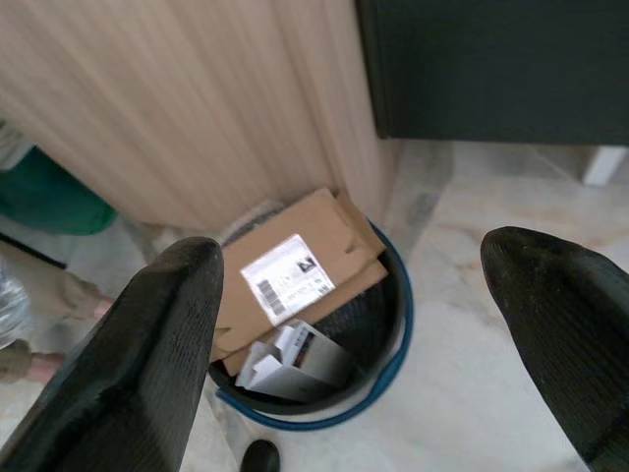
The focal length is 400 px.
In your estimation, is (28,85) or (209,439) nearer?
(28,85)

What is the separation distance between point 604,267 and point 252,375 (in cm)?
46.0

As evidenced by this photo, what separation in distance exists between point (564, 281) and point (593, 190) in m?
0.90

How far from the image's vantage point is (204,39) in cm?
39.1

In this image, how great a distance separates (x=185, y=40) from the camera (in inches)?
15.71

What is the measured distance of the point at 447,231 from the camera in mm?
822

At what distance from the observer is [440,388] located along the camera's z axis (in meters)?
0.68

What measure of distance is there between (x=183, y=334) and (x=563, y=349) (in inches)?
2.67

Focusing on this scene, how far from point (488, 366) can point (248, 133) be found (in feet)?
1.80

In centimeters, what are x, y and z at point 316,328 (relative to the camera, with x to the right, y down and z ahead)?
(0.6, 14.4, 57.7)

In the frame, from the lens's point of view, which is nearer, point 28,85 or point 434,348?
point 28,85

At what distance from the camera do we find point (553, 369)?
0.07 metres

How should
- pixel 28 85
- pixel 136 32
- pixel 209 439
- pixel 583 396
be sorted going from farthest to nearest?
pixel 209 439 > pixel 28 85 > pixel 136 32 > pixel 583 396

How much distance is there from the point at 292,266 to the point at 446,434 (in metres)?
0.39

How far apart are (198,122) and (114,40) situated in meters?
0.13

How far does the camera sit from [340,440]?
68.3cm

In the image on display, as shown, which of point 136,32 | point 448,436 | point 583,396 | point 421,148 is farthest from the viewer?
point 421,148

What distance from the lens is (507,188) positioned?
2.733ft

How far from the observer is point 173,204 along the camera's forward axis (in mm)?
832

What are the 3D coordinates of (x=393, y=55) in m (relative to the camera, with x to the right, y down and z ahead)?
(0.108, -0.230, 0.529)

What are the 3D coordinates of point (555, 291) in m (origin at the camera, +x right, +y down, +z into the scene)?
(0.044, 0.011, 0.071)

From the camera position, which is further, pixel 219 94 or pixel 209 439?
pixel 209 439

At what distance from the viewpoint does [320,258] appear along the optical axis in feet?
1.77
